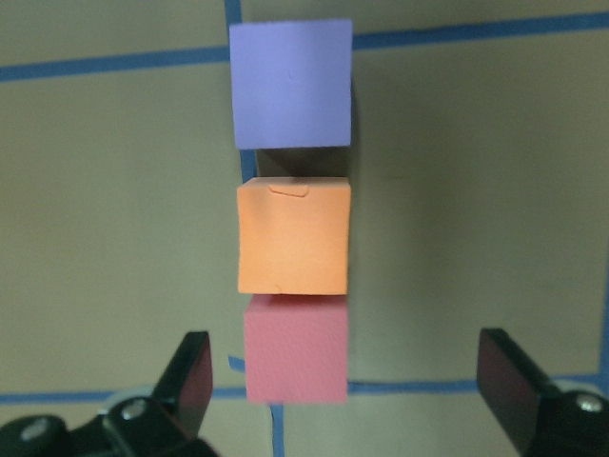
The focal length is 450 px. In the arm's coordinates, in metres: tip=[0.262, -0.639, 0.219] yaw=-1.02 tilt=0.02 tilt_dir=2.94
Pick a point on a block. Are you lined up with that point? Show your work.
Block: at (290, 67)
Spot straight below the gripper: (338, 259)
Offset right in the picture ~ -0.023 m
Offset up in the picture ~ 0.101 m
Picture right, in the arm's axes = (cos(yaw), sin(yaw)) = (cos(-1.02), sin(-1.02)) = (0.523, -0.852)
Picture up, in the arm's axes = (-sin(yaw), cos(yaw)) = (0.852, 0.523)
Move = offset right * picture right + offset up * picture up = -0.023 * (0.523, -0.852) + 0.101 * (0.852, 0.523) = (0.074, 0.072) m
New position = tip + move = (0.262, -0.639) + (0.074, 0.072) = (0.336, -0.567) m
Distance to move = sqrt(0.074**2 + 0.072**2) = 0.103 m
Lined up (within 0.02 m)? 0.103 >= 0.02, so no
